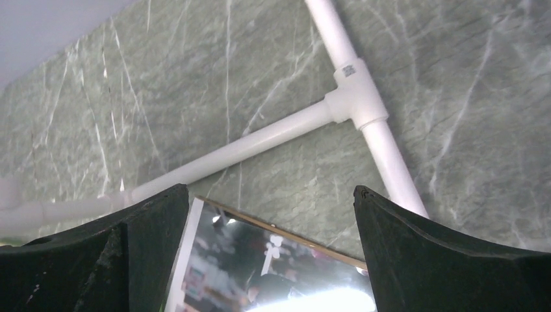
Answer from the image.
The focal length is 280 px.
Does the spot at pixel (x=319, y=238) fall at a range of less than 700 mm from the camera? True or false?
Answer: True
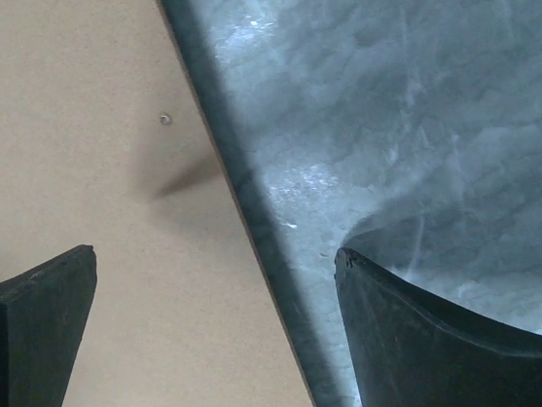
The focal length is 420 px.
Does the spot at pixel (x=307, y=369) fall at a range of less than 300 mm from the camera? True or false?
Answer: True
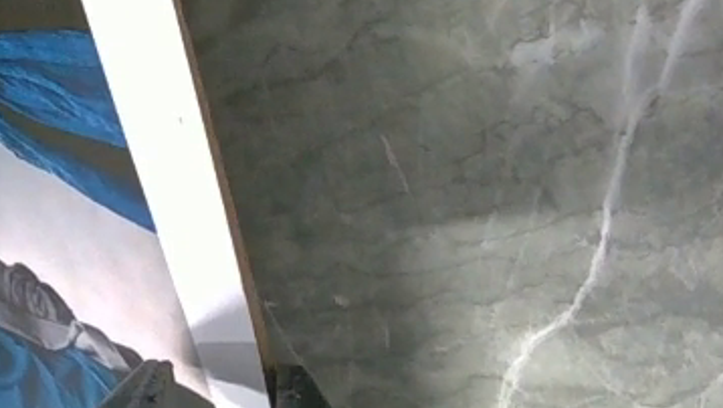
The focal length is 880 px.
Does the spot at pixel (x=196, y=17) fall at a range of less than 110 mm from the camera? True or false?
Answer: False
